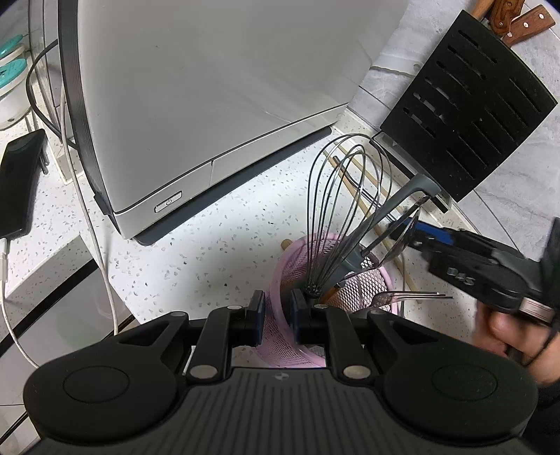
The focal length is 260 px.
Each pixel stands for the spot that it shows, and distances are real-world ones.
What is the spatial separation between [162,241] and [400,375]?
9.13 inches

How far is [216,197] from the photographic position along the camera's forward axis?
0.28m

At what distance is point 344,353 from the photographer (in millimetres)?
69

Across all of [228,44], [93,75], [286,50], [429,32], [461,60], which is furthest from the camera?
[429,32]

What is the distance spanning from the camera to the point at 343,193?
0.35m

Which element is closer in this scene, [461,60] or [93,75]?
[93,75]

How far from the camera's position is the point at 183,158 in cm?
18.4

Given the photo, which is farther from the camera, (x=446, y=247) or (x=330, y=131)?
(x=330, y=131)

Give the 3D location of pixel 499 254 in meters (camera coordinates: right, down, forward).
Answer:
(0.208, 0.021, 0.183)

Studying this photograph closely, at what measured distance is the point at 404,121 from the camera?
31.2 centimetres

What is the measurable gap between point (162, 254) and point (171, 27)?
0.634 feet

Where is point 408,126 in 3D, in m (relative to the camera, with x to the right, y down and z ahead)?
(0.178, -0.148, 0.312)

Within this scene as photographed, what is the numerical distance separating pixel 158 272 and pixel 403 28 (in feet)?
1.47

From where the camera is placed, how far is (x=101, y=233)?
0.21m

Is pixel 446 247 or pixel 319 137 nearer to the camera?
pixel 446 247

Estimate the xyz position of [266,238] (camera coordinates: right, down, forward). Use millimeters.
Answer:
(-16, 6, 273)

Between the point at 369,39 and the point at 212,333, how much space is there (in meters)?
0.34

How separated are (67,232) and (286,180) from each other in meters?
0.27

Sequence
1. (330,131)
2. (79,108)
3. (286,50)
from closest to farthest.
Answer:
(79,108)
(286,50)
(330,131)

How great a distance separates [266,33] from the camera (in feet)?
0.45

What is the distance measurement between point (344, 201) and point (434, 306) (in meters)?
0.19

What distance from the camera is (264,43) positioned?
144 millimetres

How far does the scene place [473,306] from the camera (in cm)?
33.0
